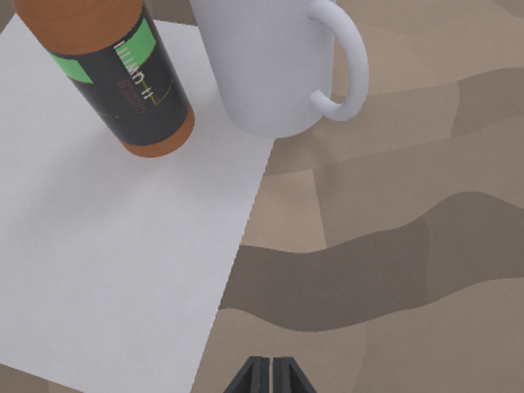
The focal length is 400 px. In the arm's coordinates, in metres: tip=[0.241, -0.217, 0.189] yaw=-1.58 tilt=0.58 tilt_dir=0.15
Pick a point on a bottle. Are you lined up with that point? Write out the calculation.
Bottle: at (105, 49)
Going straight down, the gripper lands at: (293, 376)
Offset right in the image ≈ -0.084 m
Offset up in the image ≈ 0.142 m
Image right, in the arm's axes = (cos(yaw), sin(yaw)) = (cos(-1.58), sin(-1.58)) = (-0.009, -1.000)
Image up, in the arm's axes = (-sin(yaw), cos(yaw)) = (1.000, -0.009)
Move = offset right * image right + offset up * image up = -0.084 * (-0.009, -1.000) + 0.142 * (1.000, -0.009) = (0.143, 0.083) m
Goal = tip + move = (0.241, -0.217) + (0.143, 0.083) = (0.384, -0.134) m
Length of the move = sqrt(0.143^2 + 0.083^2) = 0.165 m
Lined up (within 0.02 m)? 0.165 >= 0.02, so no
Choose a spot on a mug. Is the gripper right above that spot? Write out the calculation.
Mug: at (276, 42)
Going straight down, the gripper lands at: (293, 376)
Offset right in the image ≈ -0.004 m
Offset up in the image ≈ 0.152 m
Image right, in the arm's axes = (cos(yaw), sin(yaw)) = (cos(-1.58), sin(-1.58)) = (-0.009, -1.000)
Image up, in the arm's axes = (-sin(yaw), cos(yaw)) = (1.000, -0.009)
Move = offset right * image right + offset up * image up = -0.004 * (-0.009, -1.000) + 0.152 * (1.000, -0.009) = (0.152, 0.003) m
Goal = tip + move = (0.241, -0.217) + (0.152, 0.003) = (0.393, -0.214) m
Length of the move = sqrt(0.152^2 + 0.003^2) = 0.152 m
Lined up (within 0.02 m)? 0.152 >= 0.02, so no
